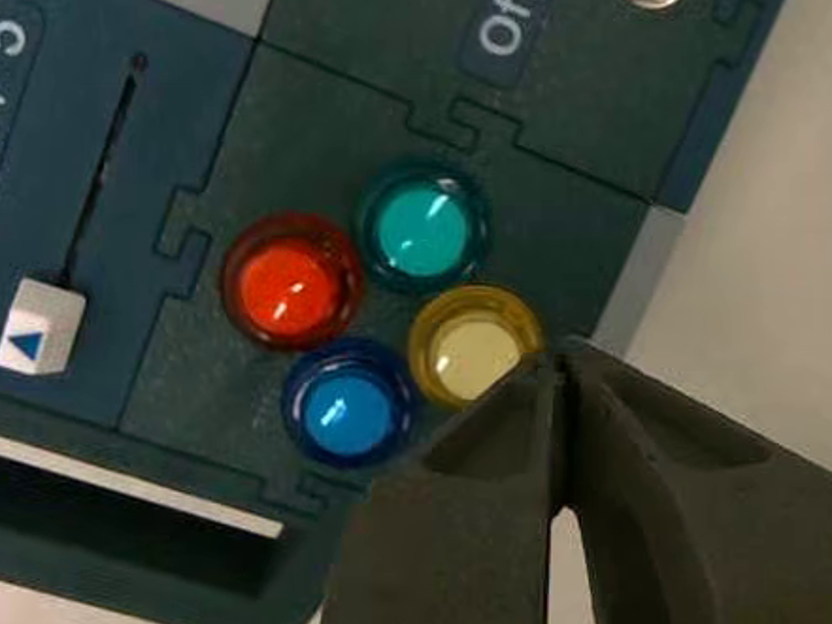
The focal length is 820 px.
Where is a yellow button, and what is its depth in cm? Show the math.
Location: (472, 347)
Edges: (413, 379), (523, 299)
Span in pixels = sqrt((523 - 413)^2 + (379 - 299)^2) = 136 px
Real span ≈ 3.3 cm
Depth = focal length * real span / span in pixels = 820 * 3.3 / 136 = 19.9 cm
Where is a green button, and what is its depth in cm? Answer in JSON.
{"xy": [421, 230], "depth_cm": 18.4}
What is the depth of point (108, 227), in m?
0.184
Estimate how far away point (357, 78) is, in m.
0.185
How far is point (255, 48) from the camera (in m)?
0.182
